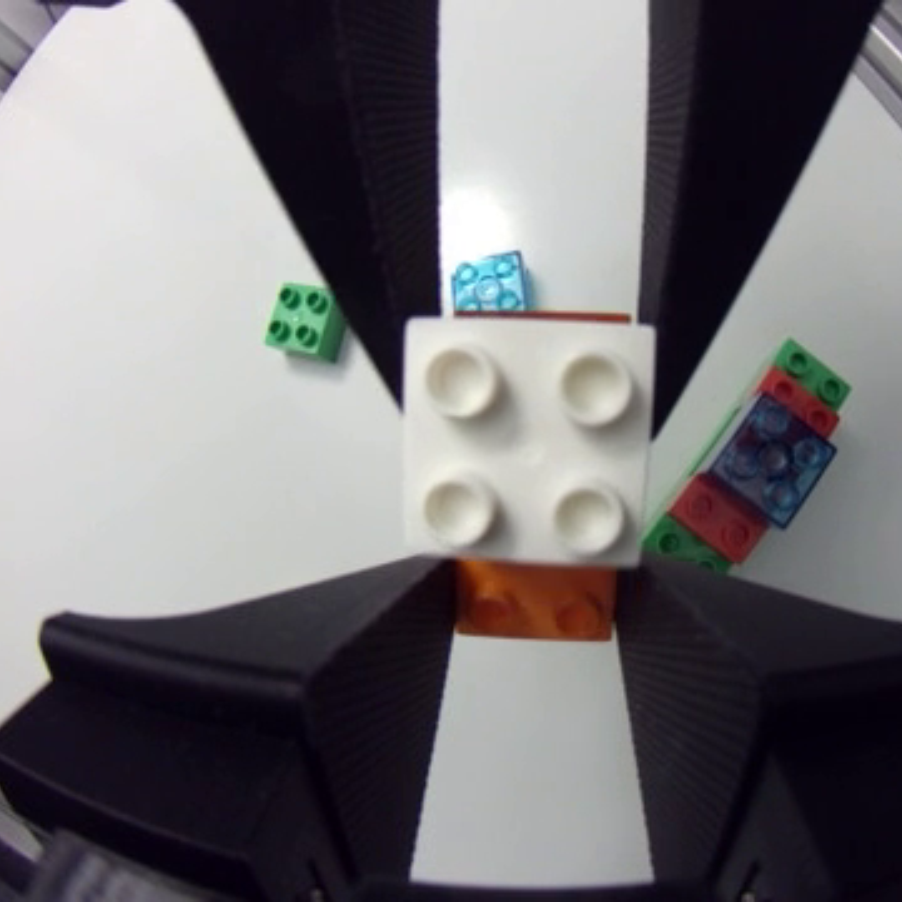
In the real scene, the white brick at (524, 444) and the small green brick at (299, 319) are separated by 20.8 centimetres, point to point.
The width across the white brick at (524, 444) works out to 3.1 centimetres.
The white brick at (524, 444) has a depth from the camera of 7.1 centimetres.
